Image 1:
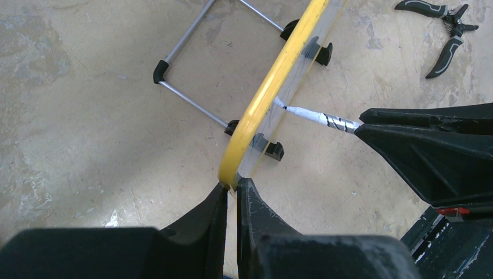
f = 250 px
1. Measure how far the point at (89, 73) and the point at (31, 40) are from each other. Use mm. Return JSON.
{"estimate_mm": 61}
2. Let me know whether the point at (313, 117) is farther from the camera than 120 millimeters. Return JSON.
{"estimate": true}
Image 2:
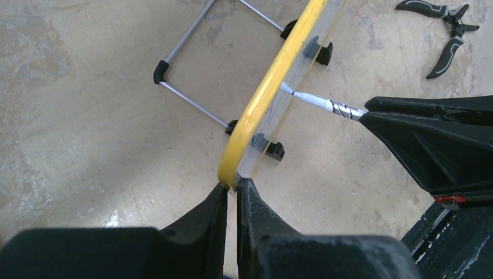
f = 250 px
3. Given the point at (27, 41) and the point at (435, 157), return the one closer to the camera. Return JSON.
{"estimate": "point at (435, 157)"}
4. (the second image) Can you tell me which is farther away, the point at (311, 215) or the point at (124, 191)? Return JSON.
{"estimate": "point at (311, 215)"}
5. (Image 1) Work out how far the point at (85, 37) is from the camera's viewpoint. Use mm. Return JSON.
{"estimate_mm": 263}
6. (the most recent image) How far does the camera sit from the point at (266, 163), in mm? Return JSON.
{"estimate_mm": 303}
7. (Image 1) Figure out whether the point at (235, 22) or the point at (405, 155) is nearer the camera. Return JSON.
{"estimate": "point at (405, 155)"}
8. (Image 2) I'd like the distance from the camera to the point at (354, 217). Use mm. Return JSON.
{"estimate_mm": 329}
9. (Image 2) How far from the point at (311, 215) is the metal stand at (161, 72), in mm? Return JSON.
{"estimate_mm": 247}
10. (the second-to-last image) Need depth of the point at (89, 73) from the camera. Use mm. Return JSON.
{"estimate_mm": 260}
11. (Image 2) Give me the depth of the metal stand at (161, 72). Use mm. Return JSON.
{"estimate_mm": 278}
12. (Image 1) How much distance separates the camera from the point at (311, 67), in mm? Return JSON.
{"estimate_mm": 338}
